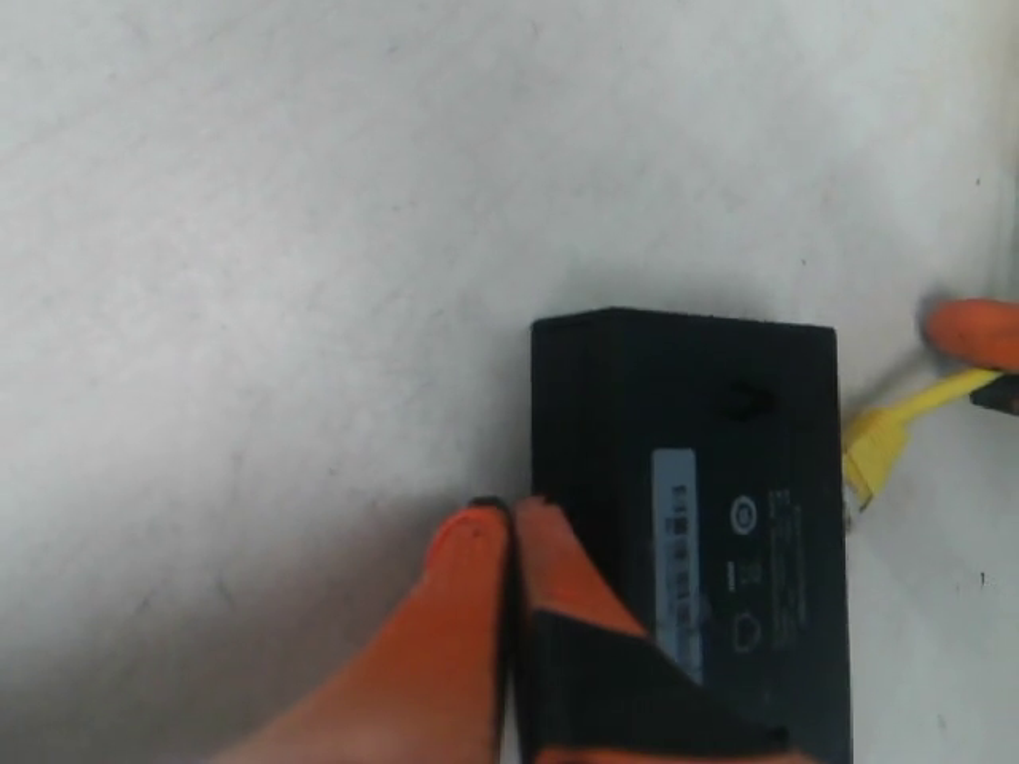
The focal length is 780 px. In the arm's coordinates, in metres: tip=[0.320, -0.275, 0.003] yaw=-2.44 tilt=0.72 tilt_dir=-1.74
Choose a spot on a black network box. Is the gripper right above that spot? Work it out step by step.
Black network box: pixel (702, 479)
Going straight down, the gripper lands at: (518, 555)
Gap right in the image ≈ 0.017 m
Gap up in the image ≈ 0.013 m
Image right, in the arm's axes = (cos(yaw), sin(yaw)) = (cos(-2.44), sin(-2.44)) = (-0.764, -0.645)
Image up, in the arm's axes = (-sin(yaw), cos(yaw)) = (0.645, -0.764)
Move = gap right × image right + gap up × image up = 0.017 × (-0.764, -0.645) + 0.013 × (0.645, -0.764) = (-0.005, -0.021) m
Target = tip + move = (0.320, -0.275) + (-0.005, -0.021) = (0.315, -0.296) m
Length of the move = √((-0.005)² + (-0.021)²) = 0.022 m
Lined up (within 0.02 m)? 0.022 ≥ 0.02, so no
